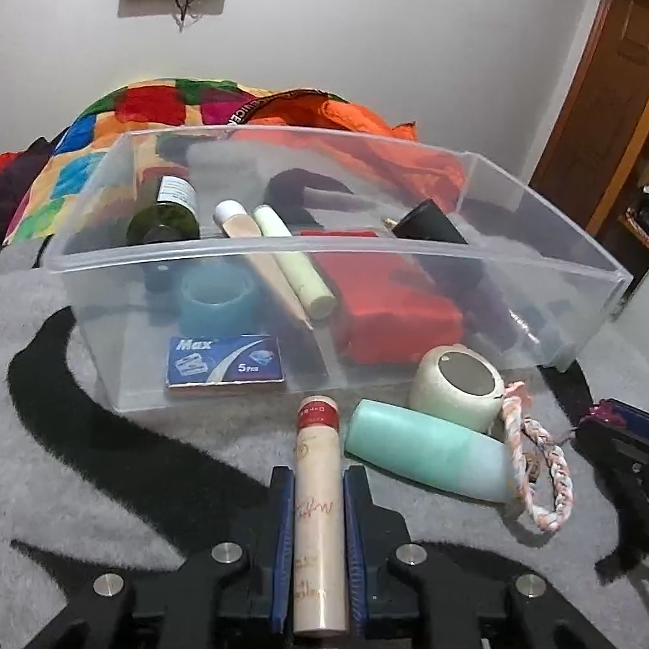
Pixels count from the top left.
What would the blue Max box seen at (199, 361) measure tip to tip?
=> Measured along its longest side, the blue Max box seen at (199, 361) is about 4.1 cm.
what depth is the white tape roll seen at (456, 384) at
=> Along the camera's viewing axis, the white tape roll seen at (456, 384) is 15.0 cm out.
